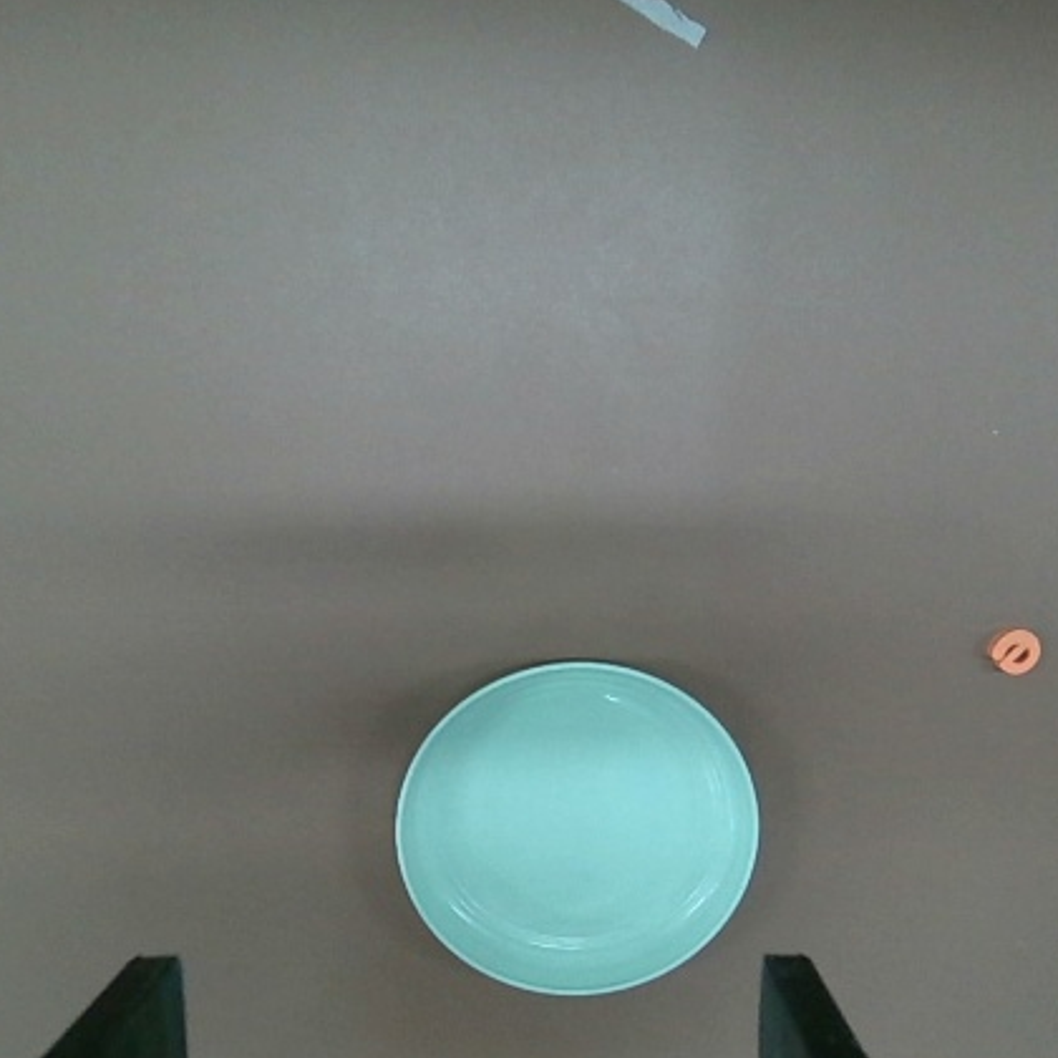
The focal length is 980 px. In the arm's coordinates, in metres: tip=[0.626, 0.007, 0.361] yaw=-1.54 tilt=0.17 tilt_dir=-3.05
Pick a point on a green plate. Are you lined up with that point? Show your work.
Green plate: pixel (575, 822)
Spot straight below the gripper: (508, 549)
Gap right in the image ≈ 0.033 m
Gap up in the image ≈ -0.156 m
Image right, in the arm's axes = (cos(yaw), sin(yaw)) = (cos(-1.54), sin(-1.54)) = (0.031, -1.000)
Image up, in the arm's axes = (-sin(yaw), cos(yaw)) = (1.000, 0.031)
Move = gap right × image right + gap up × image up = 0.033 × (0.031, -1.000) + (-0.156) × (1.000, 0.031) = (-0.155, -0.038) m
New position = tip + move = (0.626, 0.007) + (-0.155, -0.038) = (0.471, -0.031) m
Distance to move = √((-0.155)² + (-0.038)²) = 0.160 m
Lined up (within 0.02 m)? 0.160 ≥ 0.02, so no
